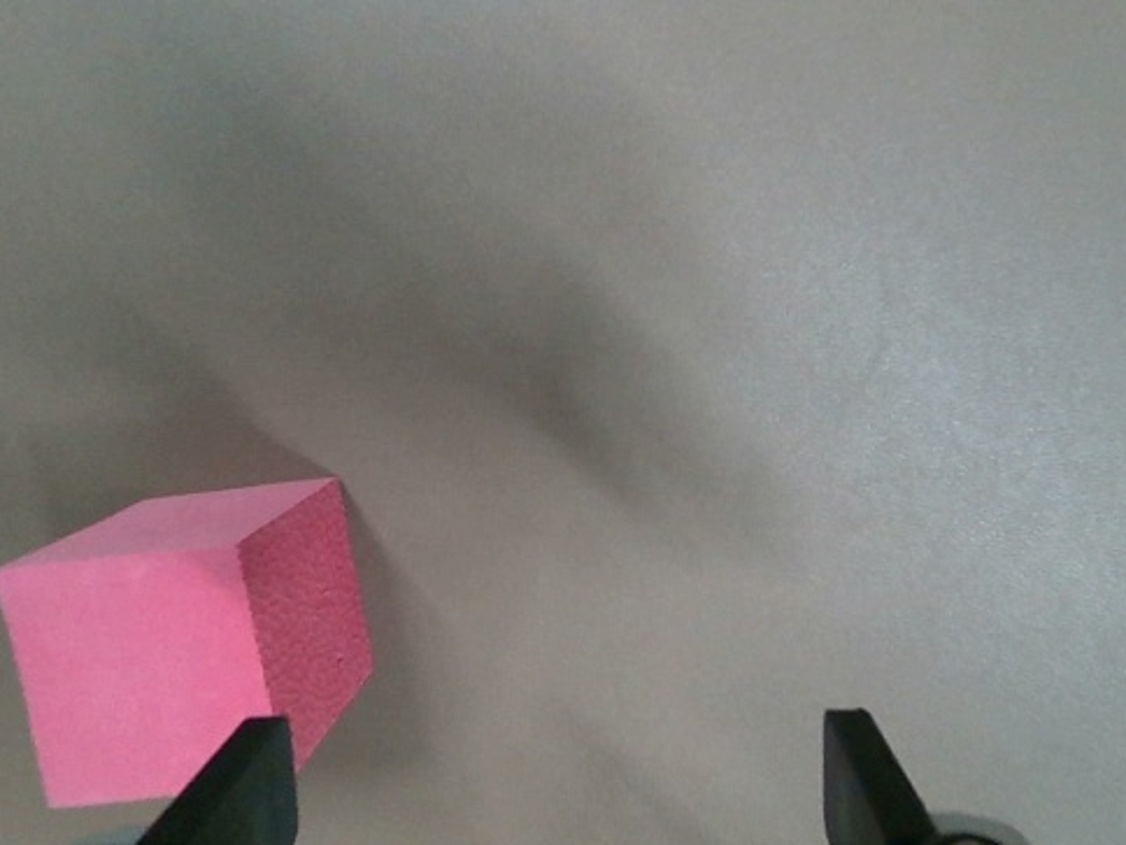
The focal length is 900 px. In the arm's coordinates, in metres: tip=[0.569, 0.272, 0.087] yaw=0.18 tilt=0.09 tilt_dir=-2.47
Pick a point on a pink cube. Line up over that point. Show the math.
Pink cube: pixel (182, 618)
Going straight down, the gripper lands at: (602, 558)
Offset right in the image ≈ -0.090 m
Offset up in the image ≈ 0.005 m, ignoring height (the point only appears below the landing spot because of the viewpoint)
Image right, in the arm's axes = (cos(yaw), sin(yaw)) = (cos(0.18), sin(0.18)) = (0.984, 0.179)
Image up, in the arm's axes = (-sin(yaw), cos(yaw)) = (-0.179, 0.984)
Move = offset right × image right + offset up × image up = -0.090 × (0.984, 0.179) + 0.005 × (-0.179, 0.984) = (-0.089, -0.011) m
Goal = tip + move = (0.569, 0.272) + (-0.089, -0.011) = (0.480, 0.261) m
Distance to move = √((-0.089)² + (-0.011)²) = 0.090 m
Lined up already (within 0.02 m)? 0.090 ≥ 0.02, so no
